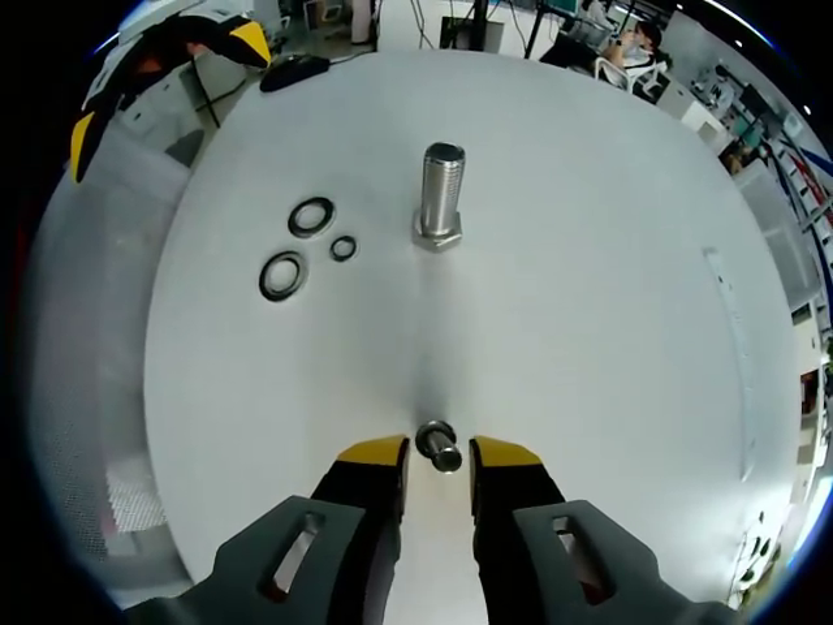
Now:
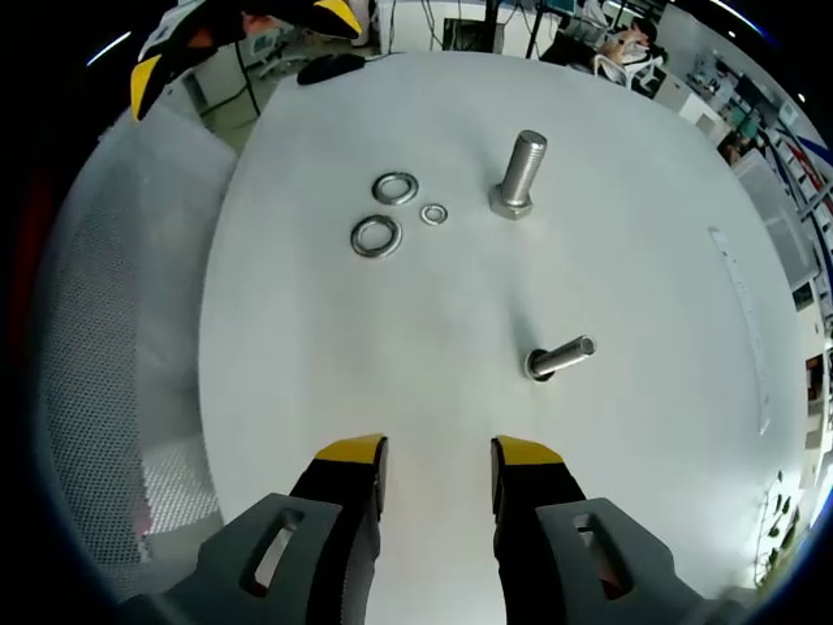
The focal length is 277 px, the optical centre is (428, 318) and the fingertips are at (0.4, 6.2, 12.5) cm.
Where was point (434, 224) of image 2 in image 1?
[342, 260]
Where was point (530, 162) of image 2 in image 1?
[446, 184]
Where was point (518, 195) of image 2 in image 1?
[441, 224]
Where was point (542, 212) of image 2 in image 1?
[478, 239]
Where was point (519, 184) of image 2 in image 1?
[440, 210]
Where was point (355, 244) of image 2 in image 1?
[263, 284]
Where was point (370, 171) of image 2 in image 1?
[294, 196]
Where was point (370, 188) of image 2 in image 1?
[287, 218]
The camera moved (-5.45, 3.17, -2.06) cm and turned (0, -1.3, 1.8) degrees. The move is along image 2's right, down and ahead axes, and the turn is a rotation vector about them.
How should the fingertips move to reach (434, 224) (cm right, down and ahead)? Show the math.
In image 1: (342, 260)
Lens distortion: small
Corrected for the turn = (342, 260) rotated by (0, 1.3, -1.8) degrees = (347, 263)
Disparity in x = 347 - 434 = -87 px
Pixels from centre = 347 - 428 = -81 px
Depth = (focal length × move right - pixels from centre × move ahead) / disparity = (277 × (-5.45) - (-81) × (-2.06)) / (-87) = (-1509.65 - 166.86) / (-87) = -1676.51 / (-87) = 19.3 cm
Right of the camera ≈ 0.4 cm
Down from the camera ≈ -6.9 cm
Offset = (right, down, depth) - fingertips = (0.4, -6.9, 19.3) - (0.4, 6.2, 12.5) = (0.0, -13.1, 6.8) cm
Between the fingers? no
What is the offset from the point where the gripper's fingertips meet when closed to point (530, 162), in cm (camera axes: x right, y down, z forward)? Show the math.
In image 1: (446, 184)
Lens distortion: too large to triangulate
Depth by eye ≈ 14.2 cm
Right of the camera ≈ 6.2 cm
Down from the camera ≈ -9.6 cm
Offset = (right, down, depth) - fingertips = (6.2, -9.6, 14.2) - (0.4, 6.2, 12.5) = (5.8, -15.8, 1.7) cm
Between the fingers? no
